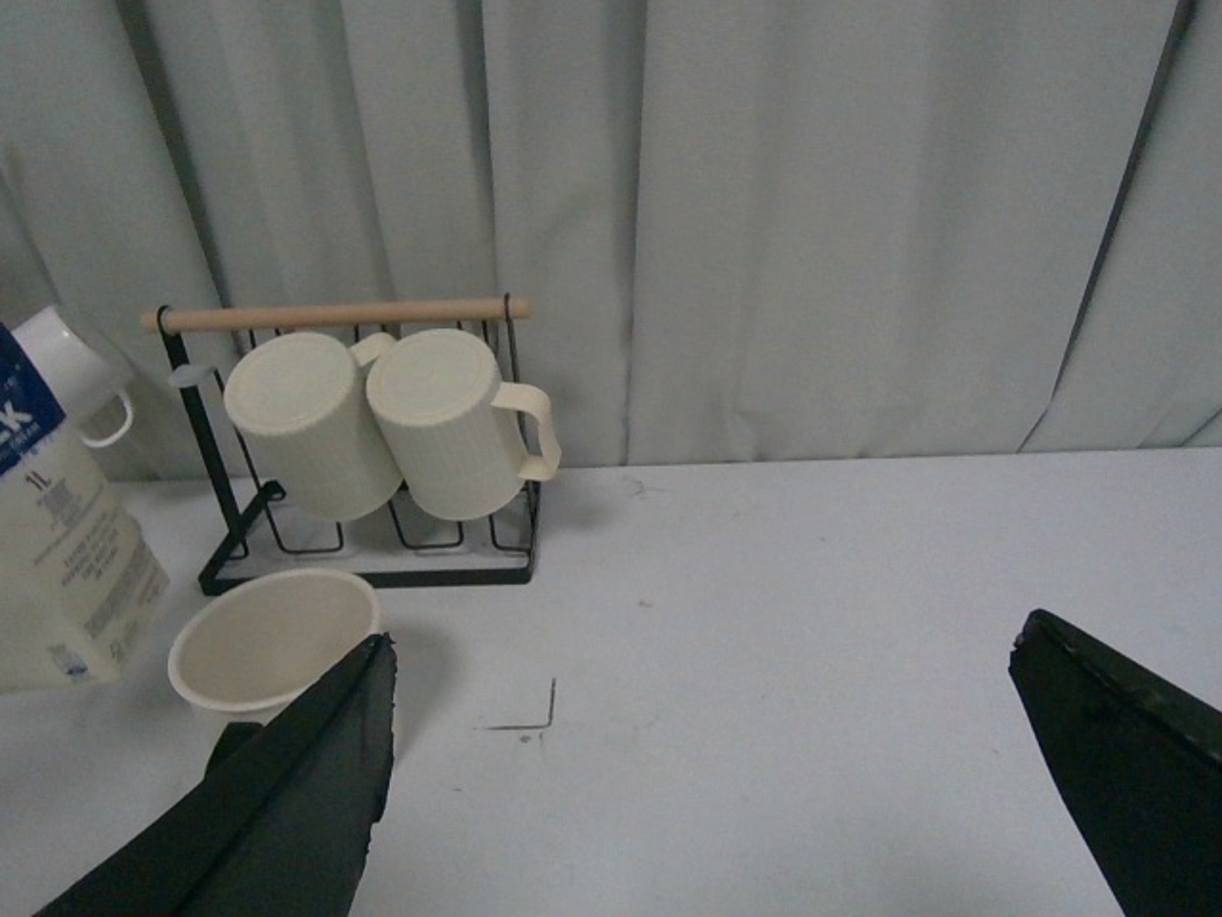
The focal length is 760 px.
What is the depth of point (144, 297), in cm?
52.6
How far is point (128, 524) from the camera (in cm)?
34.3
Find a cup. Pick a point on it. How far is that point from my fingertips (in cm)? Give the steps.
Where the fingertips would meet: pixel (671, 638), depth ≈ 10.0 cm
Cup: pixel (443, 405), depth ≈ 41.4 cm
Ahead = object depth − fingertip depth = 41.4 − 10.0 = 31.4 cm
Right of the fingertips ≈ -9.9 cm
Down from the fingertips ≈ -5.6 cm
Distance = √(ahead² + right² + down²) = √(31.4² + (-9.9)² + (-5.6)²) = 33.4 cm
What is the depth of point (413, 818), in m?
0.365
